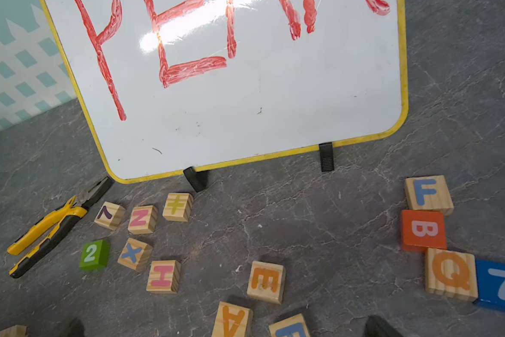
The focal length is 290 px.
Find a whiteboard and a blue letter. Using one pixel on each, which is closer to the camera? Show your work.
Whiteboard: at (317, 88), depth: about 29.6 cm
Blue letter: at (420, 189), depth: about 25.8 cm
Comparison: 25.8 < 29.6
Answer: blue letter
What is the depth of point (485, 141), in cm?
27.2
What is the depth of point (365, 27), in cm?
26.8
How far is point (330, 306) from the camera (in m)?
0.25
